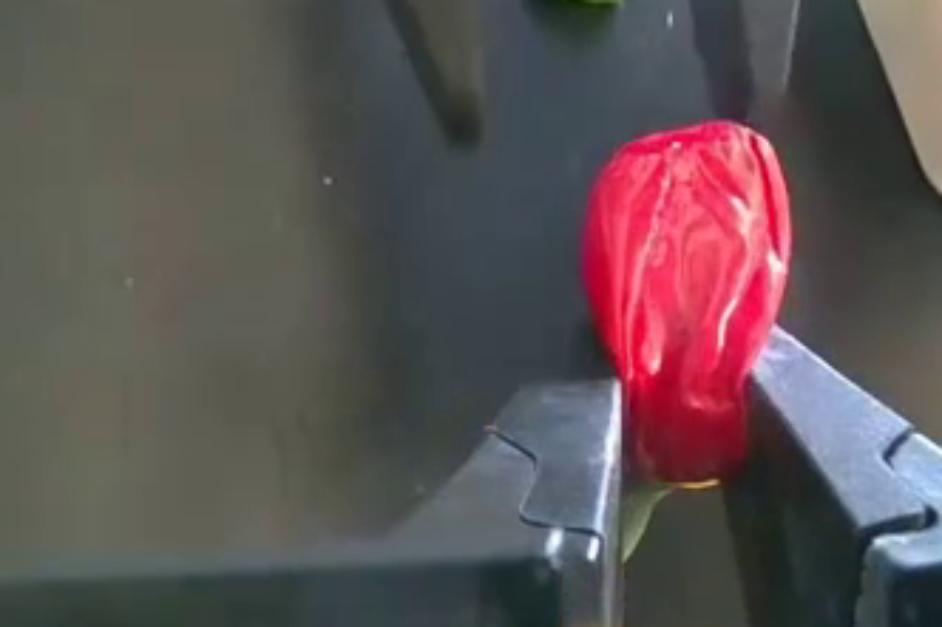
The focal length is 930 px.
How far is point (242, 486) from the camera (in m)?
0.218
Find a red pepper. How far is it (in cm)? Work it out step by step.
Pixel: (685, 245)
Opposite edges: (686, 129), (686, 480)
Size in the image = 480 - 129 = 351 px
True size: about 3.9 cm
Distance from the camera = focal length * true size / size in the image = 930 * 3.9 / 351 = 10.3 cm
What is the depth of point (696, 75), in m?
0.321
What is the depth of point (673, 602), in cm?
22.7
